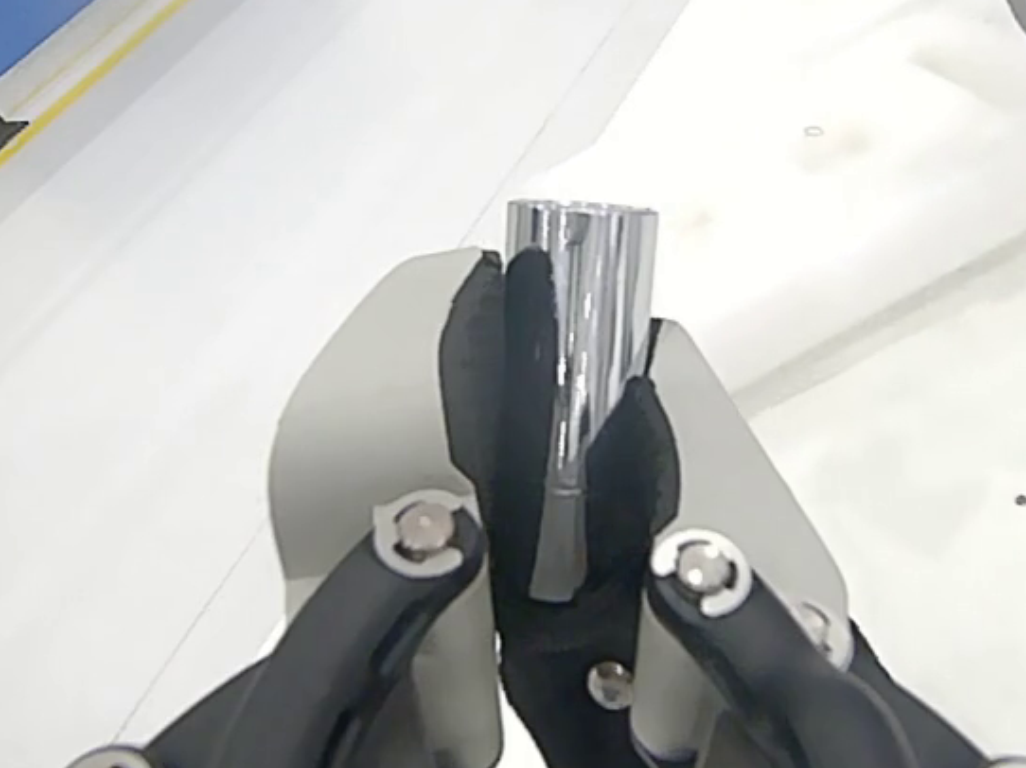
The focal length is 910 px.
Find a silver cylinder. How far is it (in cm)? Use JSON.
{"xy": [597, 250], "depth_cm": 11.1}
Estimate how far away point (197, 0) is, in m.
2.959
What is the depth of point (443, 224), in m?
1.697
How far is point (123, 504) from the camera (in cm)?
147.2
